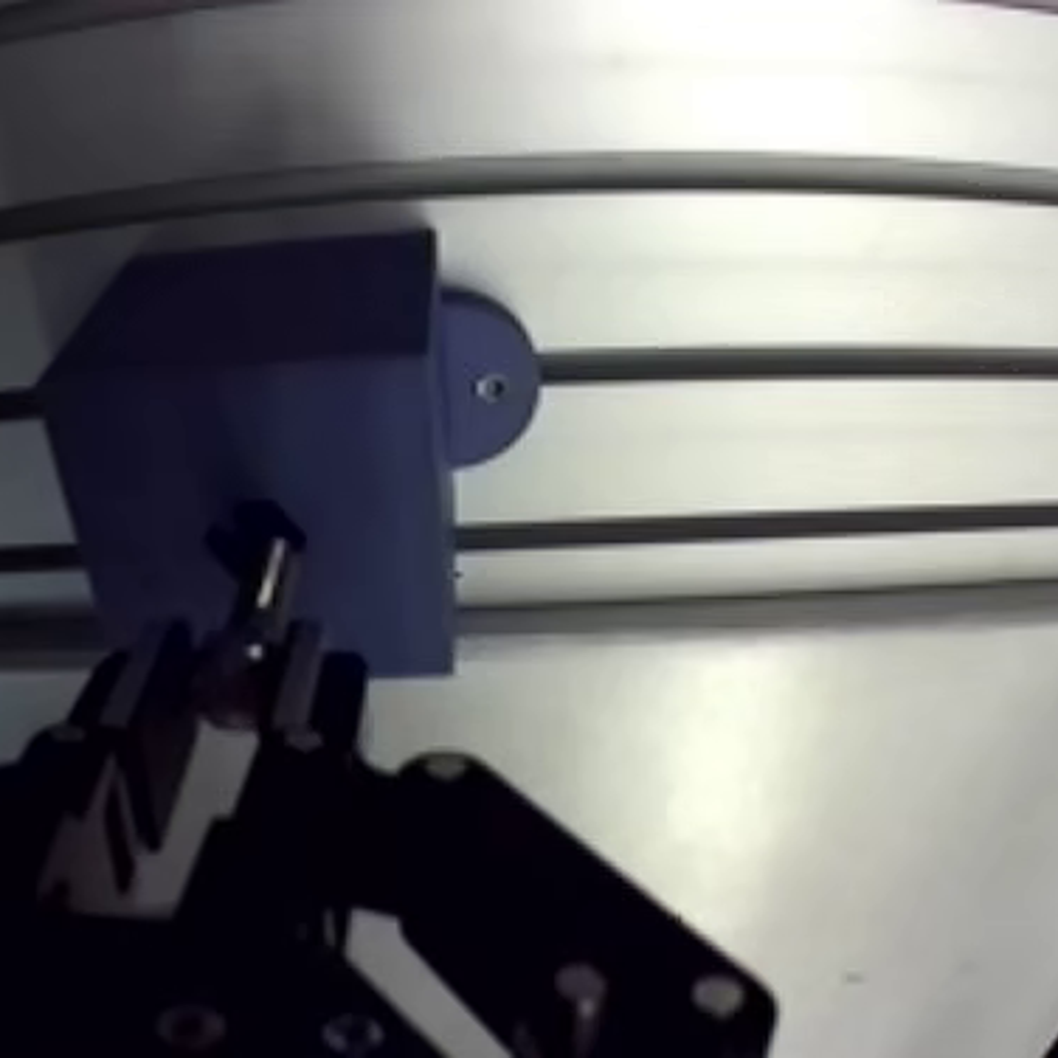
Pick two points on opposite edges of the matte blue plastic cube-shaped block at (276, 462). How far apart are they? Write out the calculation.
True size ~ 7.4 cm
Opposite edges: (63, 477), (442, 451)
Apparent size = sqrt((442 - 63)**2 + (477 - 451)**2) = 380 px
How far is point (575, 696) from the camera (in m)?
0.314
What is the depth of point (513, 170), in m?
0.240
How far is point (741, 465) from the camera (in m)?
0.278
